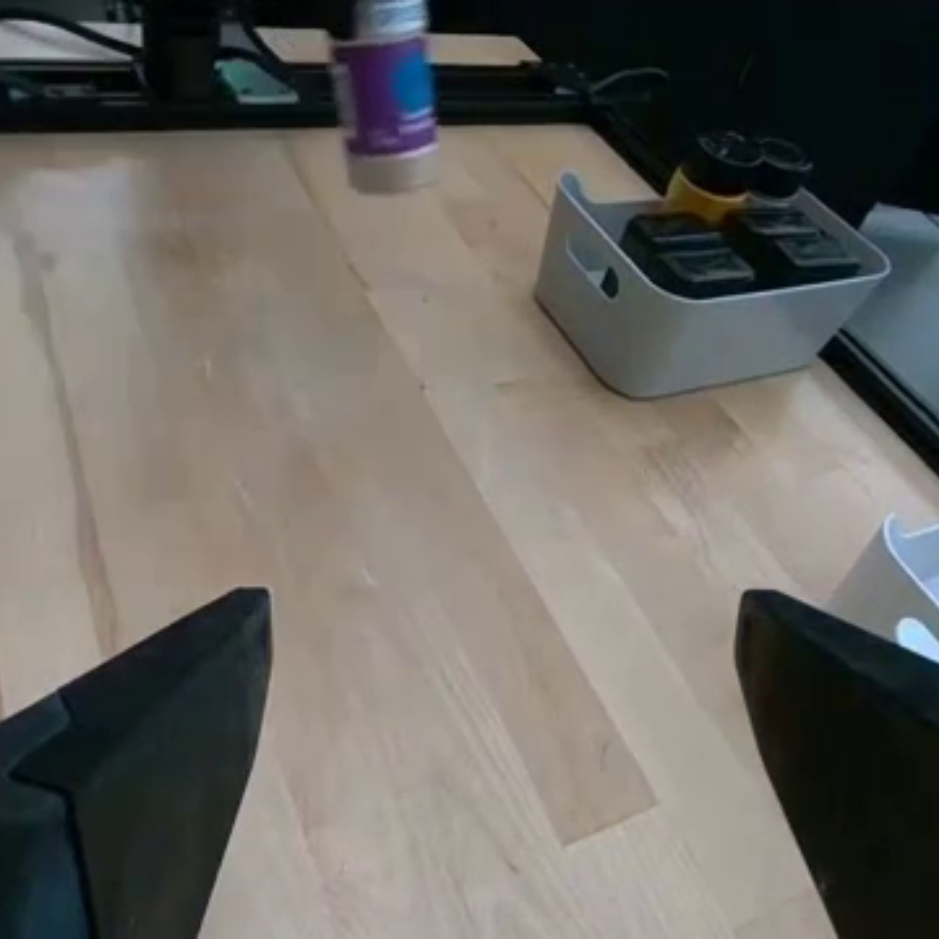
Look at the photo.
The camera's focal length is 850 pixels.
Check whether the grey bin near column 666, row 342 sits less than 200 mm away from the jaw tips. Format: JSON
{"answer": false}

